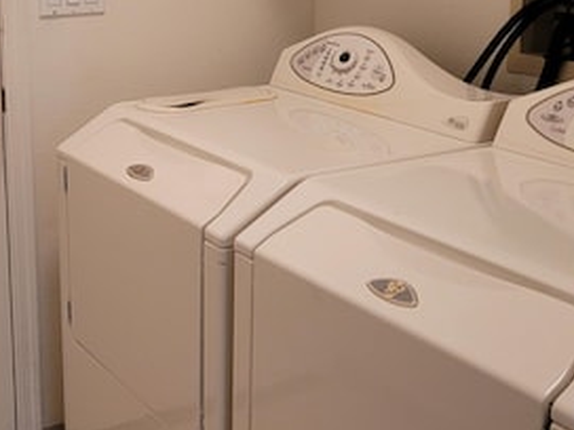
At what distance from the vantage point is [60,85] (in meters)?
2.33

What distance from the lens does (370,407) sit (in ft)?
4.63

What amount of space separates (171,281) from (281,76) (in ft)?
2.63

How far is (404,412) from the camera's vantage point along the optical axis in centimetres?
136

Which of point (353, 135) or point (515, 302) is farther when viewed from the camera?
point (353, 135)

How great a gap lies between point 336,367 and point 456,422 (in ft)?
0.77

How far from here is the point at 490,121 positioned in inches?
77.9

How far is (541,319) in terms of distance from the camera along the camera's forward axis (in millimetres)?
1259

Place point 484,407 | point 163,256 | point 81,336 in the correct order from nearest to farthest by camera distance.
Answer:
point 484,407
point 163,256
point 81,336

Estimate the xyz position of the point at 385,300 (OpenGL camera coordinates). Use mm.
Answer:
(130, -115, -1384)

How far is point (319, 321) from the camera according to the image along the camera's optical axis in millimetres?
1483

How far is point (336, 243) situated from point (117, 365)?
2.51 feet

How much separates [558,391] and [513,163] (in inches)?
29.0

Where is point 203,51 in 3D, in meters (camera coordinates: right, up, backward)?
(-0.21, 0.42, -2.55)

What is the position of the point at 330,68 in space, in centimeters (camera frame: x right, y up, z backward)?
(10, 34, -234)

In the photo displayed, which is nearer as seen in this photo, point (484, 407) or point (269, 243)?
point (484, 407)

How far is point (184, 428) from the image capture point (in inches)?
74.4

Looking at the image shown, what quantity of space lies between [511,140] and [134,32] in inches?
38.6

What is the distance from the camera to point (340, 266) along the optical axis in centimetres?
149

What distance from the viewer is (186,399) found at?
186 centimetres

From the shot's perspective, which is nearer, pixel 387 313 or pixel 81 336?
pixel 387 313

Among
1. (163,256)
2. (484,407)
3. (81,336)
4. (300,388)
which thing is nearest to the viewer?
(484,407)

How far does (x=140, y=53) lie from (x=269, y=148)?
0.68 meters
